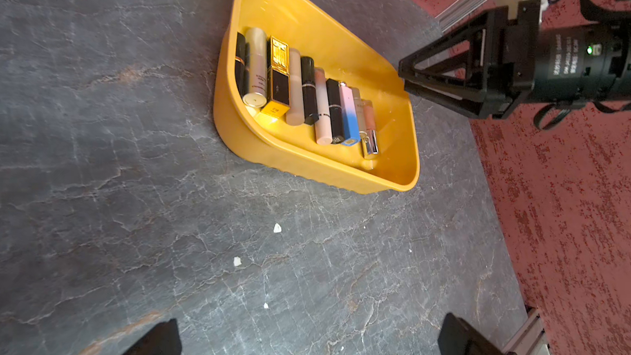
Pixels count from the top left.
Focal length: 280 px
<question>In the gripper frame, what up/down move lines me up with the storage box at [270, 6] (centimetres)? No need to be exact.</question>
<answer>It's 11cm up in the gripper's frame.</answer>
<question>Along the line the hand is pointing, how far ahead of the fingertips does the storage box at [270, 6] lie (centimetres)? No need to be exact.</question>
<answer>That'd be 26cm.</answer>
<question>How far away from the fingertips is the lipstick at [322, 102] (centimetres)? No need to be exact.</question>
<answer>Estimated at 27cm.</answer>
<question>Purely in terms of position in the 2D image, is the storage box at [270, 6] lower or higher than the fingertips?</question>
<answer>In the 2D image, the storage box at [270, 6] appears higher than the fingertips.</answer>
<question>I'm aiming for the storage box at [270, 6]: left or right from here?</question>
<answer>Left for the storage box at [270, 6].</answer>
